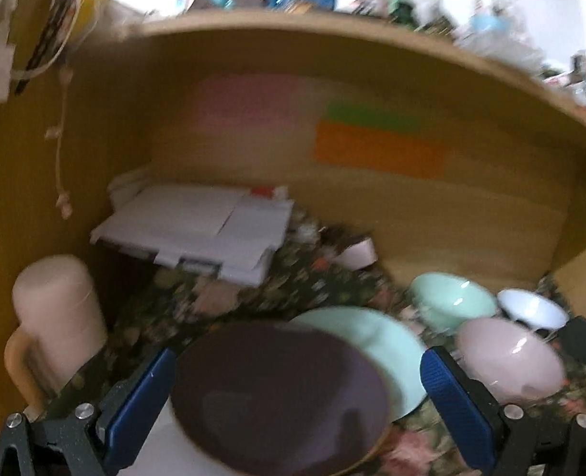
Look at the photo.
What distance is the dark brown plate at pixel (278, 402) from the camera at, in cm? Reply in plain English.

The range from the camera to the dark brown plate at pixel (278, 402) is 24.2 centimeters.

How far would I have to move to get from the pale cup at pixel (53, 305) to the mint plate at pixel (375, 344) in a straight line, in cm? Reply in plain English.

The distance of the pale cup at pixel (53, 305) from the mint plate at pixel (375, 344) is about 35.2 centimeters.

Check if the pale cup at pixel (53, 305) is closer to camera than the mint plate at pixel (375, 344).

yes

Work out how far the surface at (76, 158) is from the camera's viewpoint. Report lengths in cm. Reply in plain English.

The camera sees the surface at (76, 158) at a depth of 24.9 centimeters.

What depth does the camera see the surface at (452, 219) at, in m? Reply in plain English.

Measured from the camera, the surface at (452, 219) is 0.439 meters away.

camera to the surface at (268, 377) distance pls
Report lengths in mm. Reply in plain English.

The surface at (268, 377) lies at roughly 269 millimeters from the camera.

